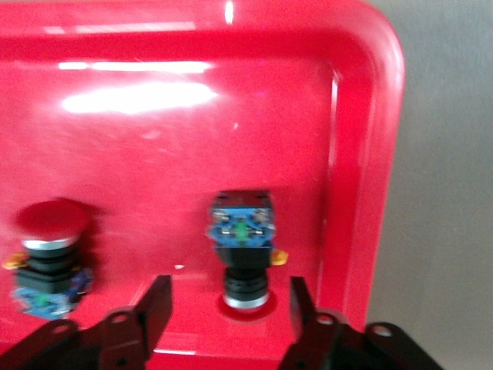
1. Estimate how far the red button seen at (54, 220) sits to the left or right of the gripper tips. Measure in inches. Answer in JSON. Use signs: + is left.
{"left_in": 4.3}
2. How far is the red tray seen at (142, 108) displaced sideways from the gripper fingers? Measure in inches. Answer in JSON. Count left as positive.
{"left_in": 2.0}
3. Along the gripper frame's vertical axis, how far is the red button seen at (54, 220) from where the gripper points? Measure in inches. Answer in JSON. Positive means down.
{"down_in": -1.6}
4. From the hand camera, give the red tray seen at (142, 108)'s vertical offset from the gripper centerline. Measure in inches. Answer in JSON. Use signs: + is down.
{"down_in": -4.2}
